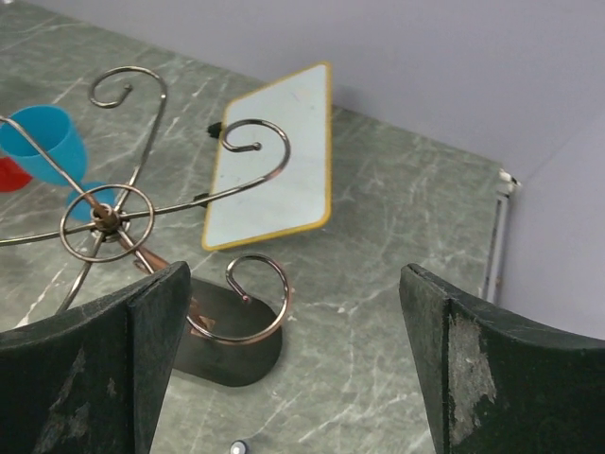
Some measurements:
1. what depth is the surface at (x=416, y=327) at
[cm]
12.5 cm.
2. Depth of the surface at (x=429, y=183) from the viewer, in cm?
66.8 cm.
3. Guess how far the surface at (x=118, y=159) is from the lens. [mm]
640 mm.
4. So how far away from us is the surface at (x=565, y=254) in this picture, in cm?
48.8 cm.
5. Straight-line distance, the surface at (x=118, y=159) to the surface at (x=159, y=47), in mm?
298 mm.
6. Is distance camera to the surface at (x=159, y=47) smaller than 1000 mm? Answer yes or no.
Yes.
